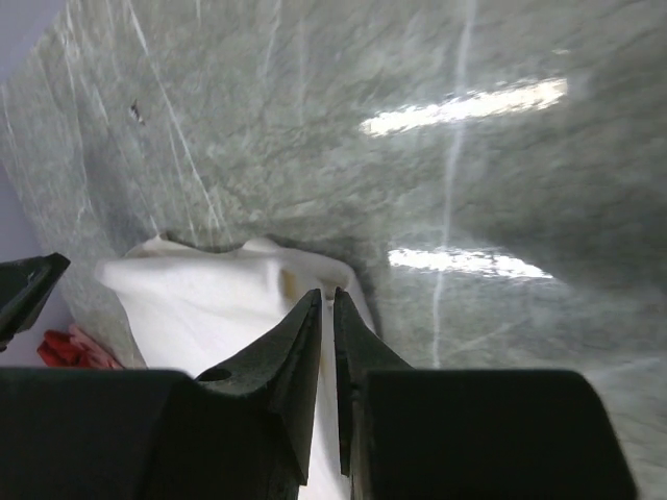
How much distance separates the camera from pixel (287, 133)? Answer in cm.
Answer: 20.0
Range to pixel (325, 175)? Answer in cm.
Answer: 19.4
How much farther from the viewer is pixel (184, 29) than pixel (468, 148)? Answer in cm.
Answer: 7.7
In this picture, how far from the camera is pixel (257, 170)? Answer in cm.
Answer: 22.5
For this image, determine the depth of pixel (414, 336). Answer in cm.
Answer: 19.5
Give me the range from the camera to pixel (248, 92). Answer in cm.
Answer: 20.6
Q: distance between pixel (287, 133) and pixel (325, 175)? Answer in cm.
Answer: 2.9
